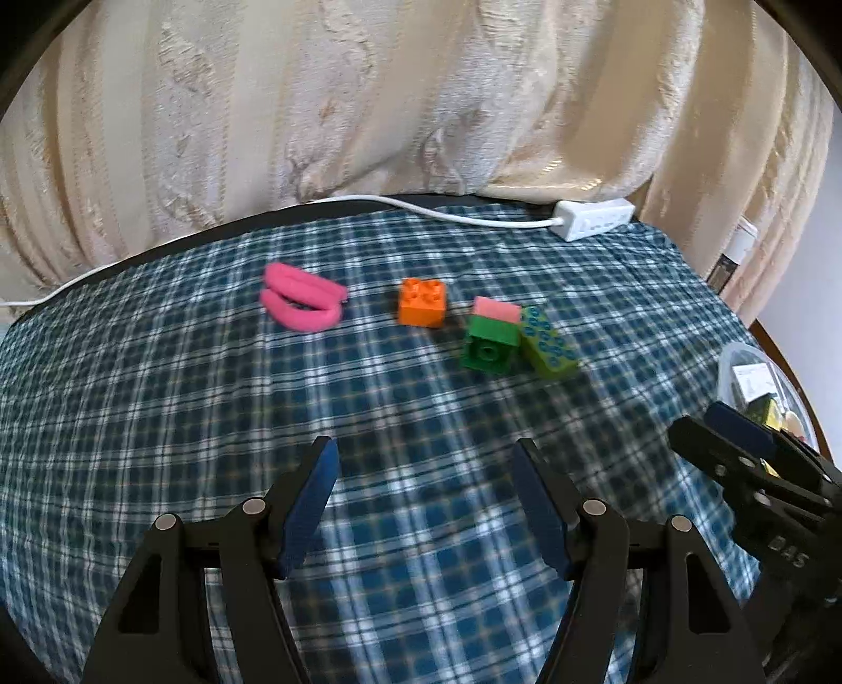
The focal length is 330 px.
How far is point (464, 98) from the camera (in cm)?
23.0
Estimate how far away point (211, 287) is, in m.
0.250
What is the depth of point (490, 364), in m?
0.209
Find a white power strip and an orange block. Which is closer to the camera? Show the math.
White power strip: pixel (583, 219), depth ≈ 32.9 cm
Orange block: pixel (422, 302), depth ≈ 22.5 cm
Depths: 22.5 < 32.9
Answer: orange block
